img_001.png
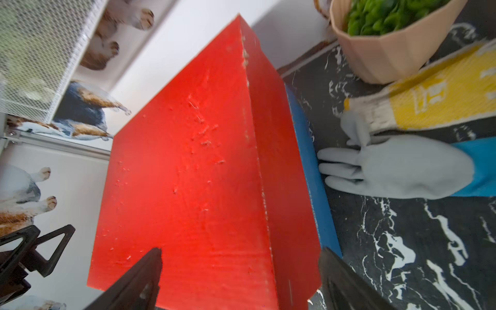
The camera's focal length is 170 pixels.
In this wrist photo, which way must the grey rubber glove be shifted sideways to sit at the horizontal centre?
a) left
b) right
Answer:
a)
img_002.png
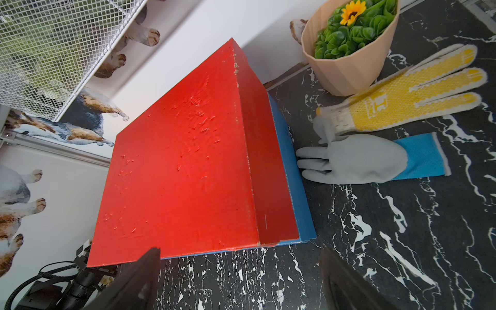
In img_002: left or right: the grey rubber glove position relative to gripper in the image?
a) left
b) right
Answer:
b)
